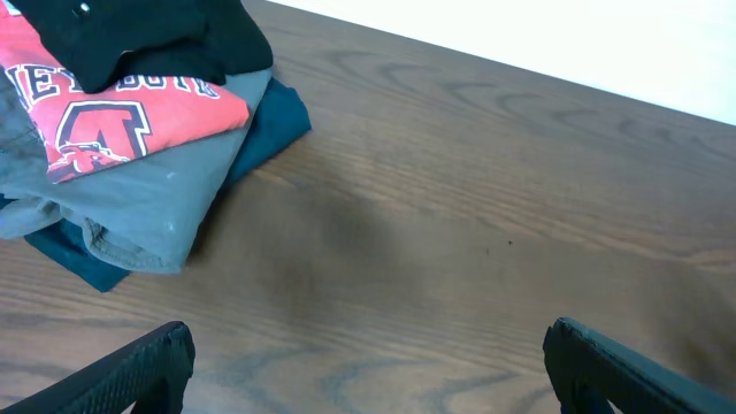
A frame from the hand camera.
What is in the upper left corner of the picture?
It is a pile of folded clothes or fabric.
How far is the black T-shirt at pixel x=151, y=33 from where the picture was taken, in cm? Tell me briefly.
It's about 30.7 cm away.
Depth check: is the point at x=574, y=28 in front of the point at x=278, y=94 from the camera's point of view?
No.
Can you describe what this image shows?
A stack of folded fabric items, including a red one with printed lettering, sits on a brown wood-grain surface, with two dark gripper fingers at the bottom edge.
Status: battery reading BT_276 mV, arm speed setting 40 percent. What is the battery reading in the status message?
BT_276 mV
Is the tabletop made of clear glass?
No, it has a brown wood-grain surface.
